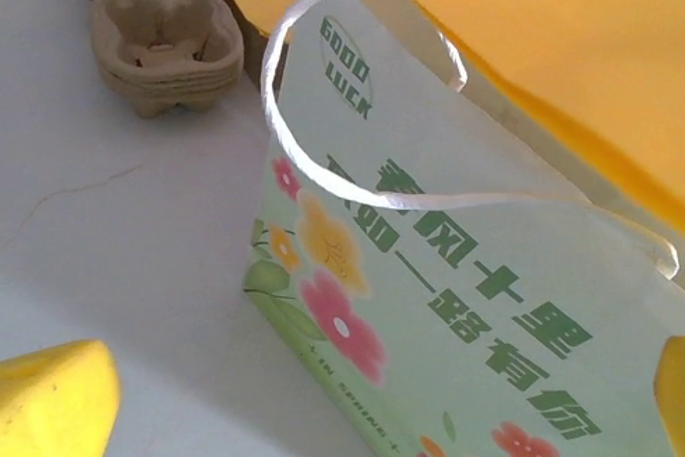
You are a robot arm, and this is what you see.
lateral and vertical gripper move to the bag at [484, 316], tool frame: right 3.6 cm; down 5.8 cm
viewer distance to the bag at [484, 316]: 19.0 cm
